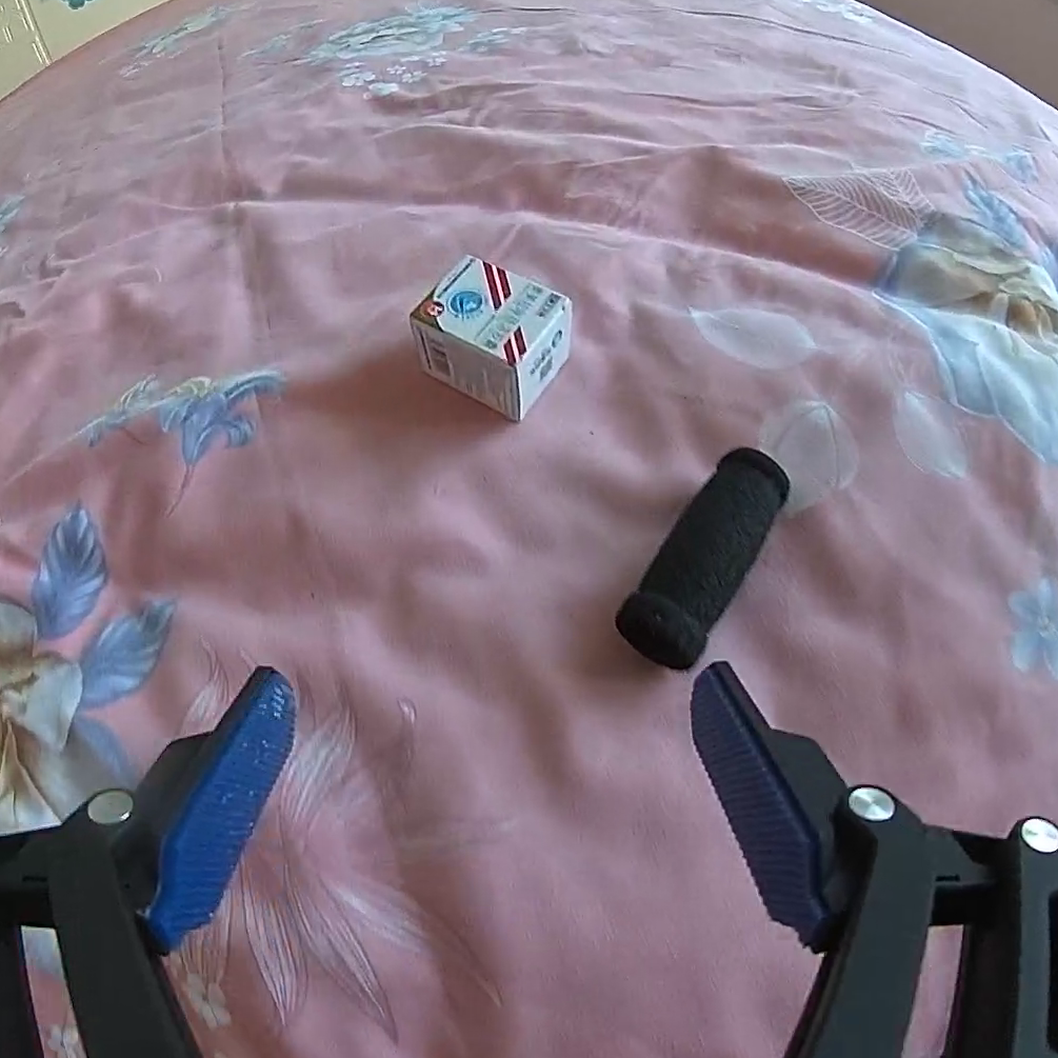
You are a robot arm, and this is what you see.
is the small white box thinner than 150 millimeters across
Answer in JSON.
Answer: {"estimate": true}
Between the small white box and the pink flowered bedspread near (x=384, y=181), which is at greater depth? Answer in JSON.
Answer: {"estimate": "pink flowered bedspread"}
So how far away from us is the black foam cylinder in this picture in millimetres? A rough figure will do. Answer in JSON.
Answer: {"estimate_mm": 210}
